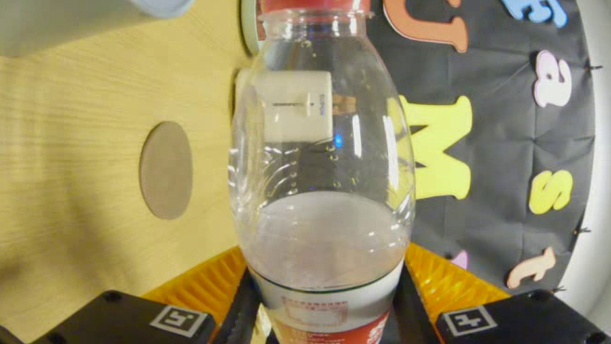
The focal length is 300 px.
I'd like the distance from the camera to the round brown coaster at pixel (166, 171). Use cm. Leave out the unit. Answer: 25.7
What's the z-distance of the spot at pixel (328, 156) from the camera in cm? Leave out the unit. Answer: 8.8
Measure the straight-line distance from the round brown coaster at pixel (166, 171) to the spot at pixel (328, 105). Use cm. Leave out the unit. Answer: 21.9
